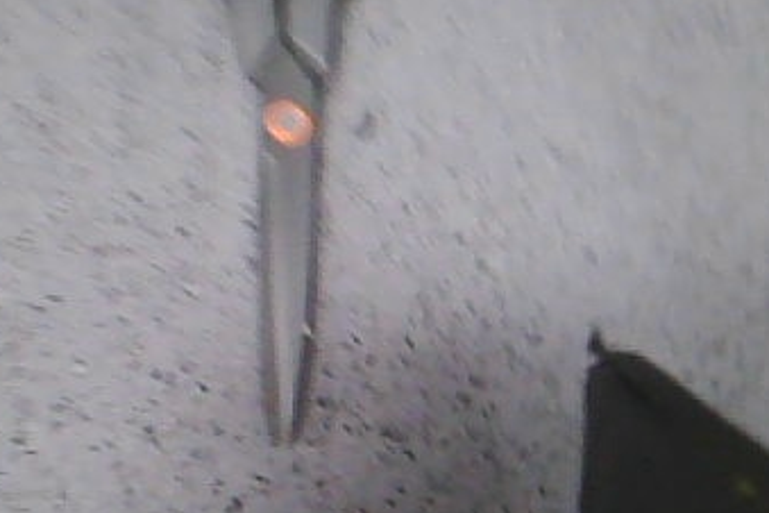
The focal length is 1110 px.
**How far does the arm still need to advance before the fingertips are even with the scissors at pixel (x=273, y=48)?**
19.0 cm.

